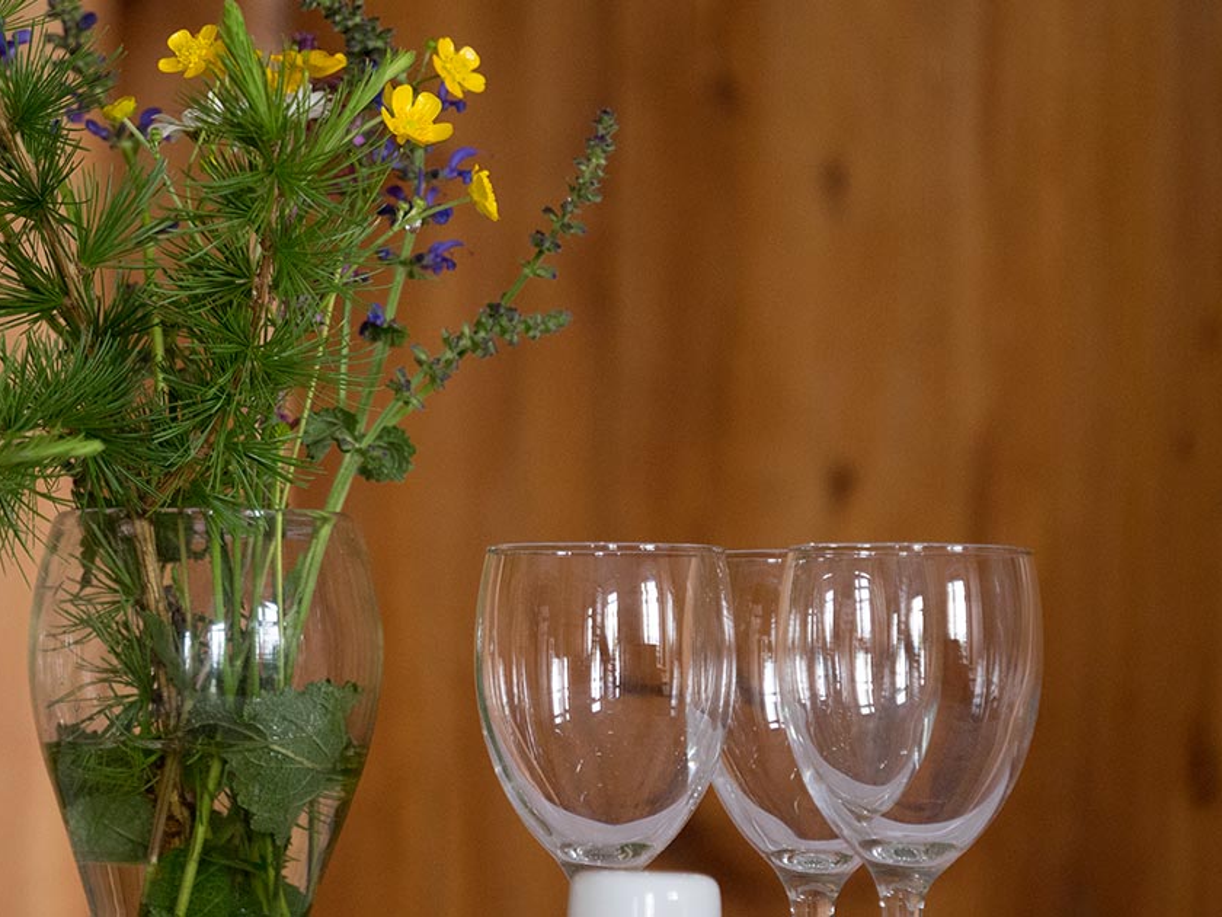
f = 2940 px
**Can you tell how far point (x=236, y=179) is from the camera?
Options: 34.7 in | 10.0 in | 18.7 in**
34.7 in

**From where this photo was taken, how far away is point (x=285, y=555)?
Options: 90.8 in | 56.0 in | 34.5 in | 147.3 in**
34.5 in

**Estimate how far from the lens the clear wine glass at (x=604, y=692) is.
Options: 16.8 in | 33.2 in**
33.2 in

